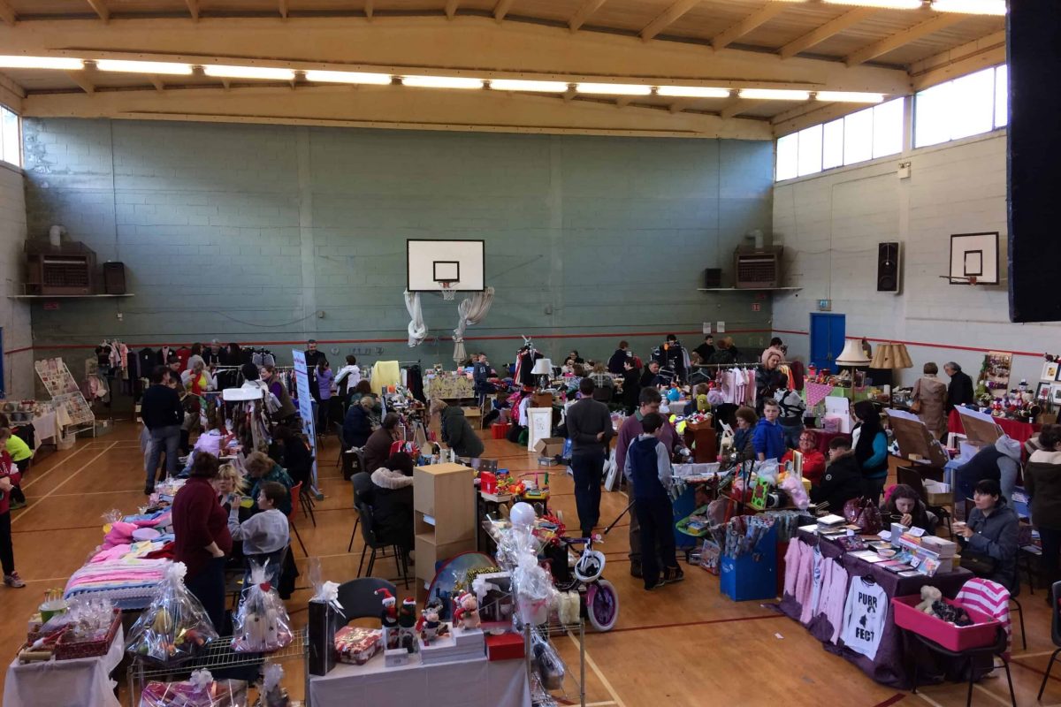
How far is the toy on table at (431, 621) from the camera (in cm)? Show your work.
Edges: (428, 603), (437, 640)
True size ≈ 18.4 cm
Size in the image = √((437 − 428)² + (640 − 603)²) = 38 px
Focal length ≈ 770 px
Depth = focal length × true size ÷ size in the image = 770 × 18.4 ÷ 38 = 372.8 cm
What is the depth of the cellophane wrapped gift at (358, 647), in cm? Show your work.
Edges: (334, 645), (382, 645)
True size ≈ 22.5 cm
Size in the image = 382 − 334 = 48 px
Depth = focal length × true size ÷ size in the image = 770 × 22.5 ÷ 48 = 360.9 cm
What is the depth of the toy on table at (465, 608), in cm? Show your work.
Edges: (467, 592), (467, 629)
True size ≈ 17.9 cm
Size in the image = 629 − 592 = 37 px
Depth = focal length × true size ÷ size in the image = 770 × 17.9 ÷ 37 = 372.5 cm
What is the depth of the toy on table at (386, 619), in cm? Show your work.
Edges: (385, 588), (392, 649)
True size ≈ 29.3 cm
Size in the image = √((392 − 385)² + (649 − 588)²) = 61 px
Depth = focal length × true size ÷ size in the image = 770 × 29.3 ÷ 61 = 369.9 cm
